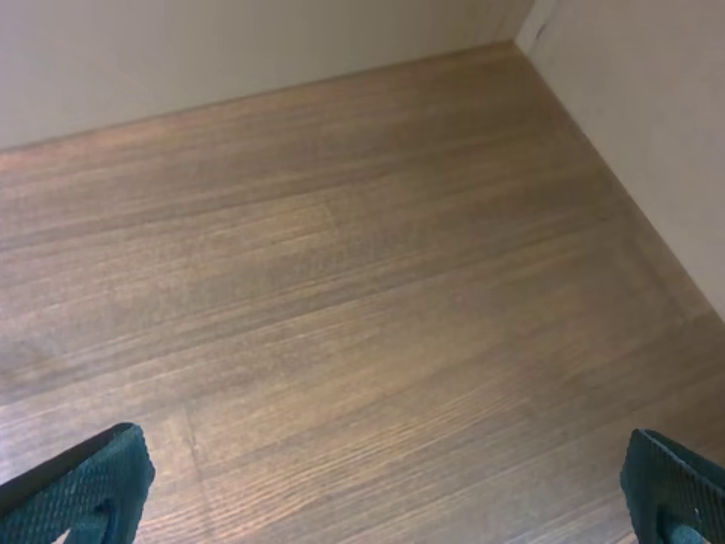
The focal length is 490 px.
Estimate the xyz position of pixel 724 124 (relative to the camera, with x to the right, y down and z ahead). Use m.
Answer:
(0.317, -0.129, 0.410)

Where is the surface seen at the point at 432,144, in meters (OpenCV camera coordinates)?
(0.075, -0.136, 0.518)

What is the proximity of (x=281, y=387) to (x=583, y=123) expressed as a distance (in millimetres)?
445

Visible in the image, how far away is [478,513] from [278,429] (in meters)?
0.163

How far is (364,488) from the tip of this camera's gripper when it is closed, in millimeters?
297

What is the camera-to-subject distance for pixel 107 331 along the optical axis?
15.59 inches

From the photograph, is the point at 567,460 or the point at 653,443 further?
the point at 567,460

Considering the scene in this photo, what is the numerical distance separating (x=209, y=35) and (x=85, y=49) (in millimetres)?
99

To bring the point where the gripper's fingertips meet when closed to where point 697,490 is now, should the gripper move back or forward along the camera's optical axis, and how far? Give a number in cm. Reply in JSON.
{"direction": "back", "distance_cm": 2.4}

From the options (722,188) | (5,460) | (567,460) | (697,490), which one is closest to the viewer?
(697,490)

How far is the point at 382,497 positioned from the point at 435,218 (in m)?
0.254

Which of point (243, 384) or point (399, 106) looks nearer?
point (243, 384)

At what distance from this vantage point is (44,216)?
0.434 m

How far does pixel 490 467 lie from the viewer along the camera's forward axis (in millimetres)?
380

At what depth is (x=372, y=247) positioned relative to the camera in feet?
1.494

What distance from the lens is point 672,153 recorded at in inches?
18.17

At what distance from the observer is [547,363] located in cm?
42.3

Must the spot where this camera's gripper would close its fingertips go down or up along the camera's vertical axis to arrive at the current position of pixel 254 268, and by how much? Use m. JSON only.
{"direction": "up", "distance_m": 0.038}

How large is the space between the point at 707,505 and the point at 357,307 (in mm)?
363

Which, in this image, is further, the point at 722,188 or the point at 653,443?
the point at 722,188

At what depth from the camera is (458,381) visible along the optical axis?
407mm

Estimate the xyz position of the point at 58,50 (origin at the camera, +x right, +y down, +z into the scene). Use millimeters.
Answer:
(-242, -176, 397)

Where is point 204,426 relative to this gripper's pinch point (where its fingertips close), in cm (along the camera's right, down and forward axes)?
(-12.2, 8.2, 27.8)

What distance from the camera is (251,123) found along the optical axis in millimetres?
504

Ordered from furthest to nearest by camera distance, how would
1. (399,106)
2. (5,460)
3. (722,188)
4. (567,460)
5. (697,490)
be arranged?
(399,106) > (722,188) > (567,460) > (5,460) > (697,490)

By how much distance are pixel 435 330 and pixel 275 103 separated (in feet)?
0.955

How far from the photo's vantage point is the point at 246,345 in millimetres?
403
